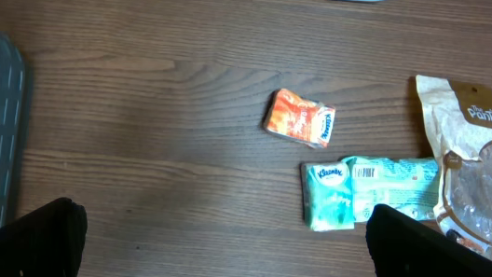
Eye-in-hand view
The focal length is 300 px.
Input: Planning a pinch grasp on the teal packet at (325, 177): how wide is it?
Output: I'd put it at 5.3 cm.
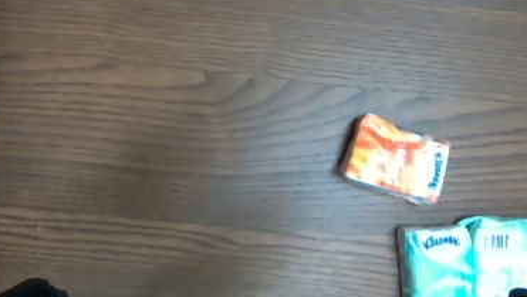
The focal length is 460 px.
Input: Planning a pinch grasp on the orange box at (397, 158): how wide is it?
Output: I'd put it at 5.1 cm.
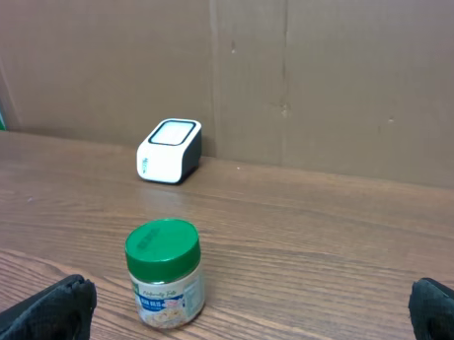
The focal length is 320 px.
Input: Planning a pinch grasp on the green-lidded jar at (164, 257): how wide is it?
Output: I'd put it at 5.9 cm.
